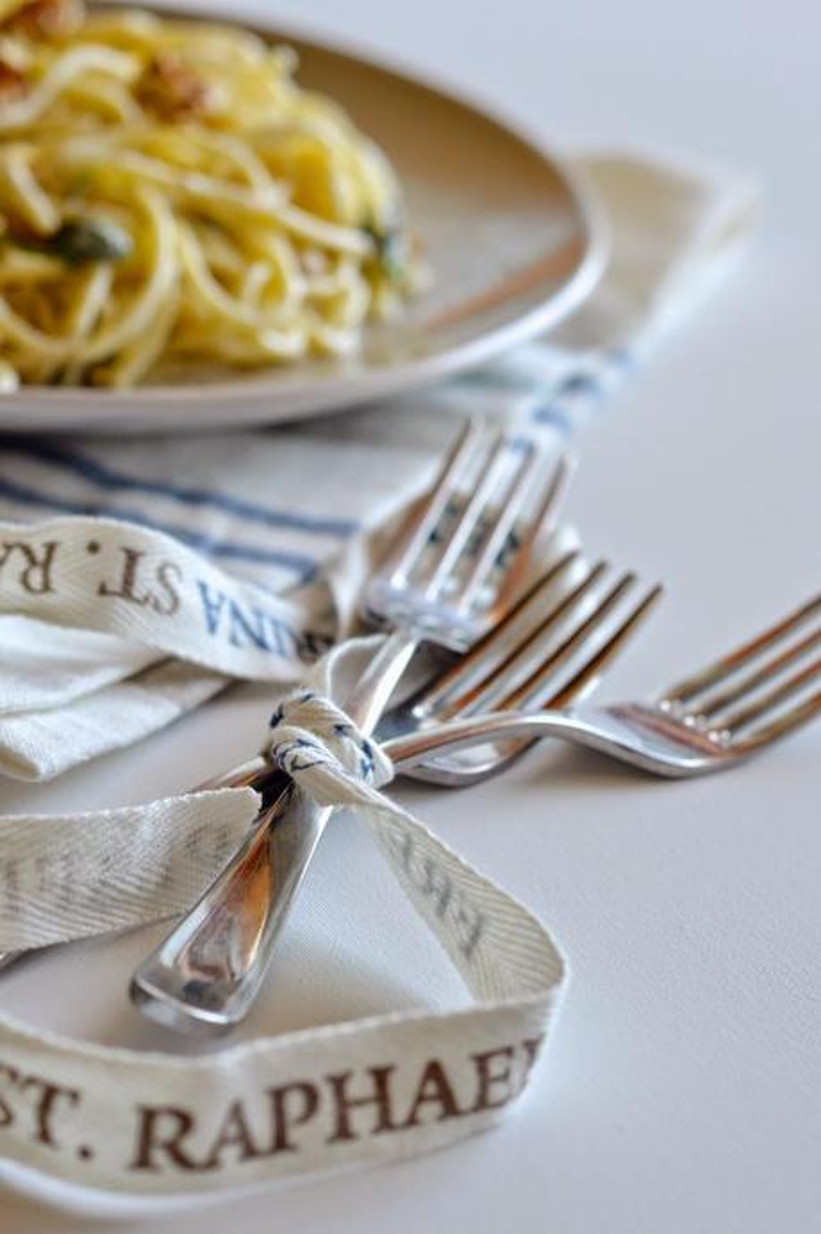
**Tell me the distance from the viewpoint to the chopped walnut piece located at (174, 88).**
Depth: 789 mm.

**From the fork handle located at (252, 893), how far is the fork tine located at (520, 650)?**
Close to 106 mm.

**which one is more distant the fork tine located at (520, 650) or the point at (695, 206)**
I'd go with the point at (695, 206).

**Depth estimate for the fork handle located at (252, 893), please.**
Around 503 mm.

